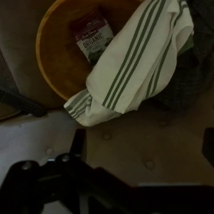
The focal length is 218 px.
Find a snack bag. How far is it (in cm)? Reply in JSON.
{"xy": [93, 37], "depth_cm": 52.1}
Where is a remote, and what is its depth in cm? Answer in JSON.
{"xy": [12, 96], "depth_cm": 62.3}
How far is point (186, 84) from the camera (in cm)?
48.3
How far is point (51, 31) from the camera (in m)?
0.477
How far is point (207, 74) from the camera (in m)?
0.485
